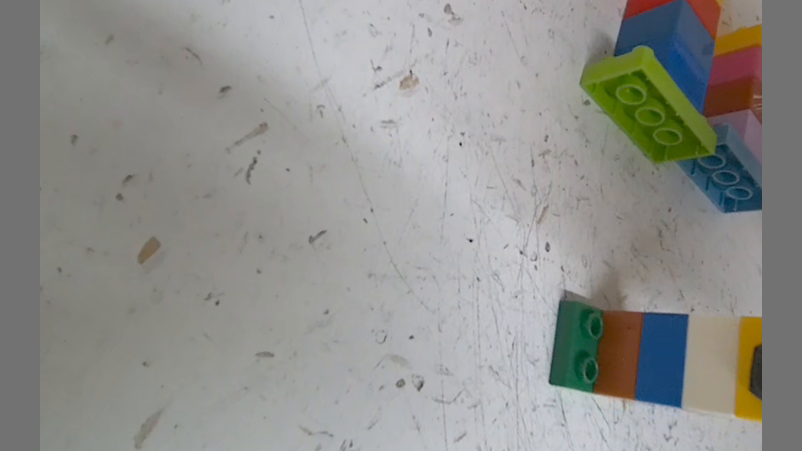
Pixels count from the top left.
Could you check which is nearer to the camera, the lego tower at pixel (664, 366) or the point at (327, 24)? The point at (327, 24)
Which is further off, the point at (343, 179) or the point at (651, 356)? The point at (651, 356)
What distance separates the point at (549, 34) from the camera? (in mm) 247 millimetres
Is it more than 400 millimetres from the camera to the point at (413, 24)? No
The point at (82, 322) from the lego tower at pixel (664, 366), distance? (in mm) 183 millimetres
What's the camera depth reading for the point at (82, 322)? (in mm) 148 millimetres
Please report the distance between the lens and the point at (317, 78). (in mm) 184 millimetres
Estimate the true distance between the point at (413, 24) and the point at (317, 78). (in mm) 43 millimetres
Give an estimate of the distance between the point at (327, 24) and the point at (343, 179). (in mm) 44 millimetres
